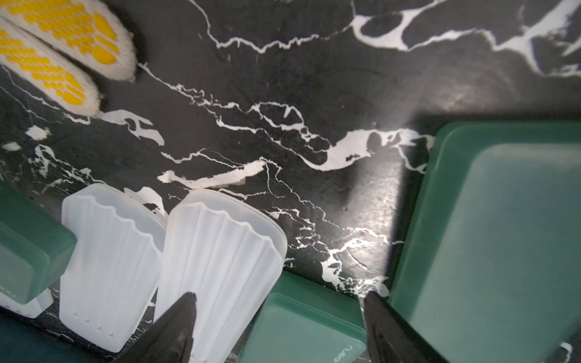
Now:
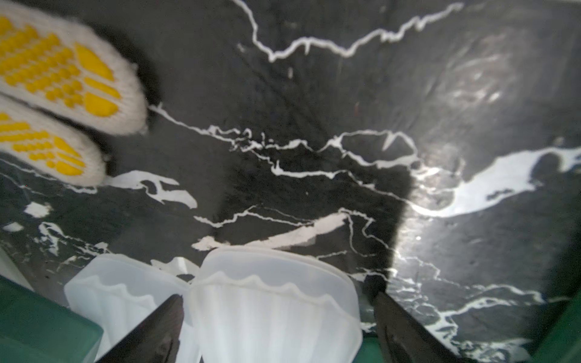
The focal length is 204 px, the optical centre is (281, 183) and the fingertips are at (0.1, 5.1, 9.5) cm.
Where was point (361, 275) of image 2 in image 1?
[276, 213]
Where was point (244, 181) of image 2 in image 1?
[198, 128]
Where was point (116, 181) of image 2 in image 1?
[106, 116]
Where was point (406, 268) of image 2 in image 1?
[304, 210]
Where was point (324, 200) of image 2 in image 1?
[250, 149]
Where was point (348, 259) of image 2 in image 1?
[267, 199]
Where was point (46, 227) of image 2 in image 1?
[41, 149]
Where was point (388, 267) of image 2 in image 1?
[293, 208]
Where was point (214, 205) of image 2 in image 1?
[176, 145]
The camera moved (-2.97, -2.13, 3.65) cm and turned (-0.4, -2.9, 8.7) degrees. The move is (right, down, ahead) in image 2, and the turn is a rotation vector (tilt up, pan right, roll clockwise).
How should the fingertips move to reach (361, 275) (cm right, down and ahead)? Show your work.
Same point in image 1: (276, 213)
Lens distortion: small
With the camera's turn undone = (276, 213) rotated by (0.4, 2.9, -8.7) degrees = (291, 211)
Shift in x = 291 − 361 = -70 px
Pixels from centre = 291 − 281 = 10 px
Depth = (focal length × move right − pixels from centre × move ahead) ÷ shift = (204 × (-2.97) − 10 × 3.65) ÷ (-70) = (-605.88 − 36.5) ÷ (-70) = -642.38 ÷ (-70) = 9.2 cm
Right of the camera ≈ 3.6 cm
Down from the camera ≈ 3.9 cm
Offset = (right, down, depth) − fingertips = (3.6, 3.9, 9.2) − (0.1, 5.1, 9.5) = (3.5, -1.2, -0.3) cm
Between the fingers? maybe
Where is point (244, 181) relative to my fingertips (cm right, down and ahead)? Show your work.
Same point in image 1: (198, 128)
Lens distortion: small
With the camera's turn undone = (198, 128) rotated by (0.4, 2.9, -8.7) degrees = (202, 140)
Shift in x = 202 − 244 = -42 px
Pixels from centre = 202 − 281 = -79 px
Depth = (focal length × move right − pixels from centre × move ahead) ÷ shift = (204 × (-2.97) − (-79) × 3.65) ÷ (-42) = (-605.88 − (-288.35)) ÷ (-42) = -317.53 ÷ (-42) = 7.6 cm
Right of the camera = (x − centre x) × depth ÷ focal length = (244 − 281) × 7.6 ÷ 204 = -1.4 cm
Down from the camera = (y − centre y) × depth ÷ focal length = (181 − 183) × 7.6 ÷ 204 = -0.1 cm
Offset = (right, down, depth) − fingertips = (-1.4, -0.1, 7.6) − (0.1, 5.1, 9.5) = (-1.5, -5.2, -1.9) cm
Between the fingers? no
